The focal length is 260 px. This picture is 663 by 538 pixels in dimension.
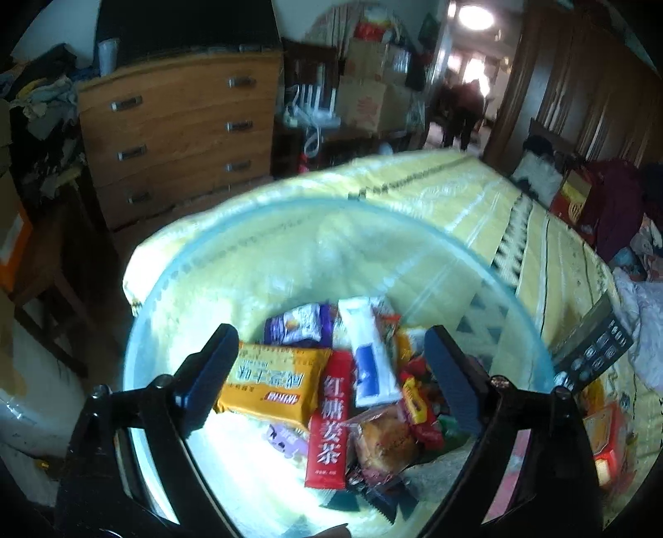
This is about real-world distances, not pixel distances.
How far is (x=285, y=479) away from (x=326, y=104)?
1490 mm

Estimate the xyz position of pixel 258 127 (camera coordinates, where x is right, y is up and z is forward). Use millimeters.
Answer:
(-283, 560, 916)

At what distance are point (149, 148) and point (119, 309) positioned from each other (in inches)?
22.94

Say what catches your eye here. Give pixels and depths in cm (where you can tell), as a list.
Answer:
- yellow bedspread (456, 195): 64.8 cm
- wooden dresser (178, 132): 68.3 cm
- dark box (592, 351)
- clear bowl (173, 273)
- orange packet (269, 382): 18.0 cm

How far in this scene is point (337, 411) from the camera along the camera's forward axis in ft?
0.61

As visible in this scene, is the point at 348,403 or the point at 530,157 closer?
the point at 348,403

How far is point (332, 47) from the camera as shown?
117.3 centimetres

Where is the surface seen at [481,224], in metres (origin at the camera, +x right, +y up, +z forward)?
(0.399, 0.099, 0.566)

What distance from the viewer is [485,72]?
8.686ft

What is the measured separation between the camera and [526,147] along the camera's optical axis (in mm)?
1266

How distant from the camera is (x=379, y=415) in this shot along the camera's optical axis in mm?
183

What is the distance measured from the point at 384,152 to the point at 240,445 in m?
1.75

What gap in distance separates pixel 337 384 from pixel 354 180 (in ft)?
1.52

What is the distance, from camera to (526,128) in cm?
127.5

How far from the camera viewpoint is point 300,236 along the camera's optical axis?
1.256 ft

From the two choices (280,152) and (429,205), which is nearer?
(429,205)

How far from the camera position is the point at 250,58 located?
0.68 metres
